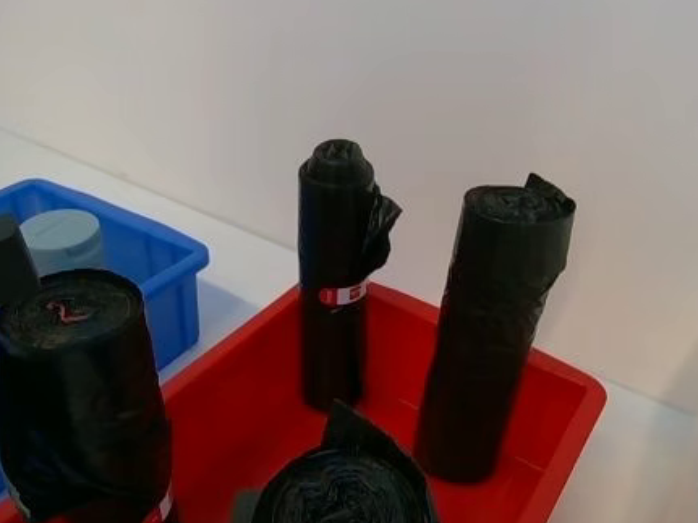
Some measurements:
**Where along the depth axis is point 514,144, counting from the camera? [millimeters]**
396 mm.

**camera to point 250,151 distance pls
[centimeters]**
51.8 cm.

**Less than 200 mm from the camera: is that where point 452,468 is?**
No.

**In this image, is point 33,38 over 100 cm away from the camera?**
No.

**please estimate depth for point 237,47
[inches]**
19.0 in.

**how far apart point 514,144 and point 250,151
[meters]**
0.218 m.

